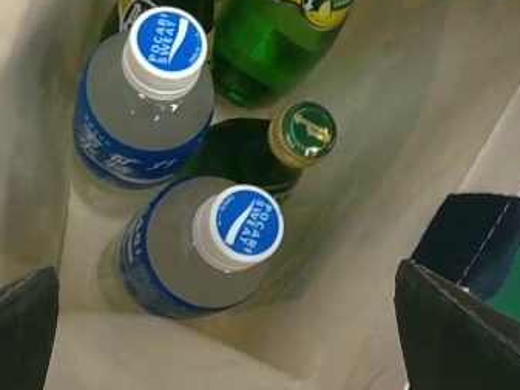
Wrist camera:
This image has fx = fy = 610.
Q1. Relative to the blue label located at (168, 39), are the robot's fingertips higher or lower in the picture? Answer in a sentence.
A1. In the picture, the robot's fingertips appear lower than the blue label located at (168, 39).

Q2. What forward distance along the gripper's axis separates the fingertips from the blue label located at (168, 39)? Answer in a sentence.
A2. The blue label located at (168, 39) lies ahead of the gripper tips, along the gripper axis, by 11.3 cm.

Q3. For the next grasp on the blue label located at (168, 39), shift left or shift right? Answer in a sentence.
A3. To center on the blue label located at (168, 39), the arm must translate left.

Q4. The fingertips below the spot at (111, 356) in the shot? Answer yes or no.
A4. No.

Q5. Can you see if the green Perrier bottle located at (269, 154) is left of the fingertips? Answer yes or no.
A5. no

